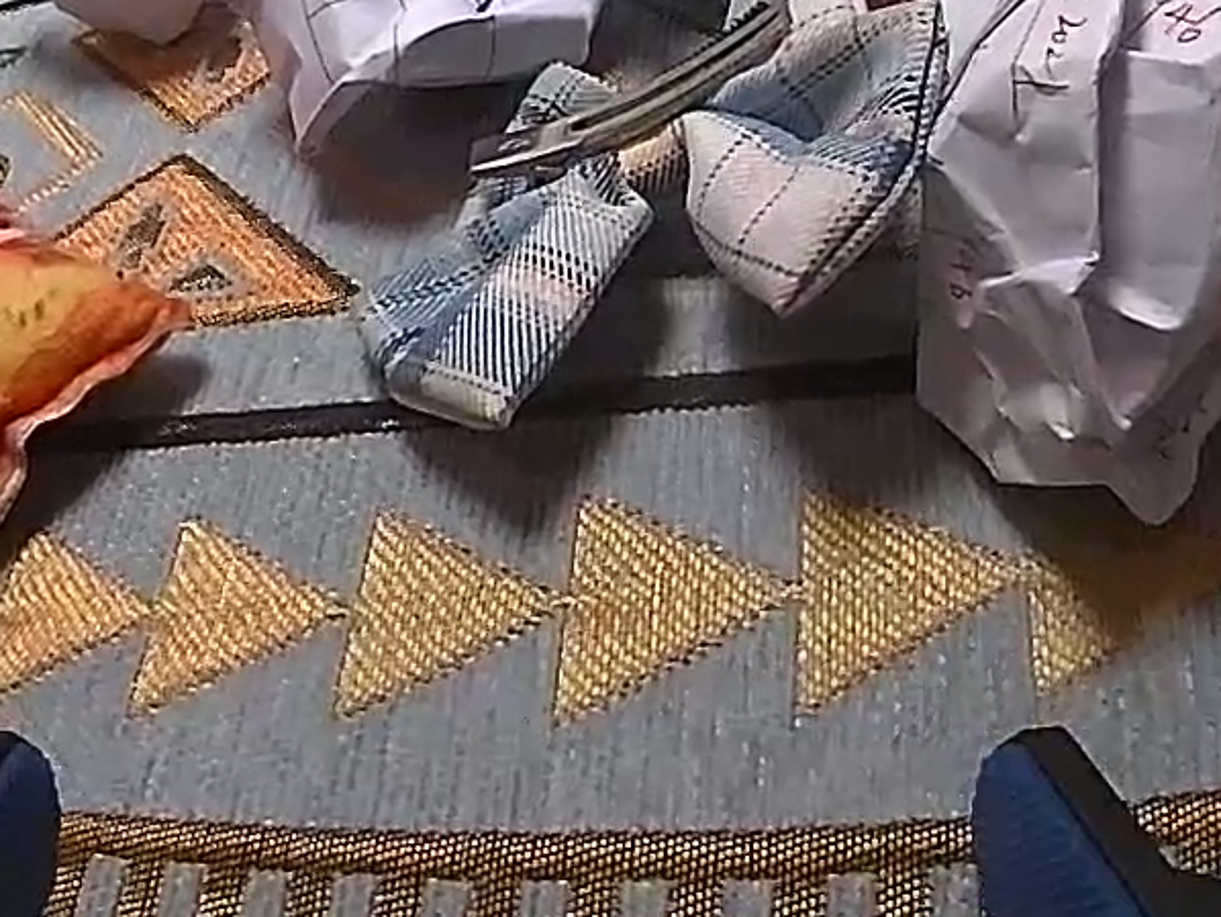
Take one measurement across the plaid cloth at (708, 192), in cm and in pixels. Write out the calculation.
Actual size ≈ 7.3 cm
Edge pixels: (434, 414), (936, 9)
Size in the image = sqrt((936 - 434)^2 + (414 - 9)^2) = 645 px
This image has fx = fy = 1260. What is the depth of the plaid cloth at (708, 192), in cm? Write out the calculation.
Depth = focal length * actual size / size in the image = 1260 * 7.3 / 645 = 14.3 cm
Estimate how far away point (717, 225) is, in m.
0.142
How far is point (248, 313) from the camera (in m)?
0.185
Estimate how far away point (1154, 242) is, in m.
0.105
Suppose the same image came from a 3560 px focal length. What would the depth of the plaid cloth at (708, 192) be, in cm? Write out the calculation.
Depth = focal length * actual size / size in the image = 3560 * 7.3 / 645 = 40.3 cm
